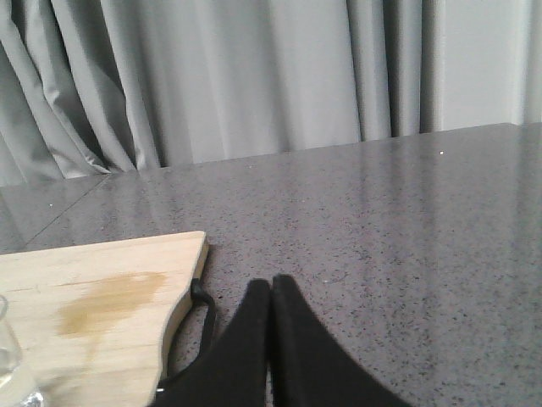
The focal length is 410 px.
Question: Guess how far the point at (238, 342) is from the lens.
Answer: About 0.08 m from the camera.

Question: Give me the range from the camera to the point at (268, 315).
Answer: I'd say 0.09 m.

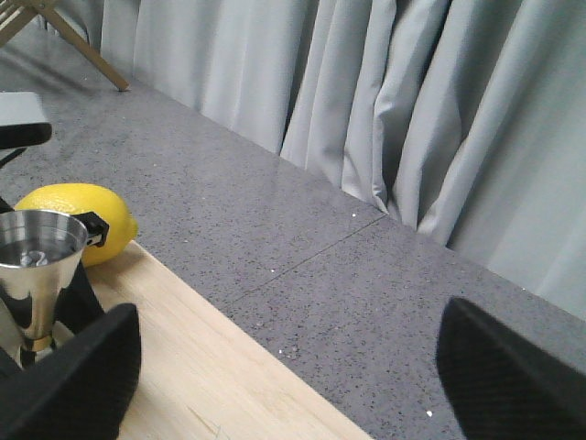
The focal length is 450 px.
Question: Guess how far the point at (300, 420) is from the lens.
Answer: About 0.28 m from the camera.

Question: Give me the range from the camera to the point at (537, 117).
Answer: I'd say 0.50 m.

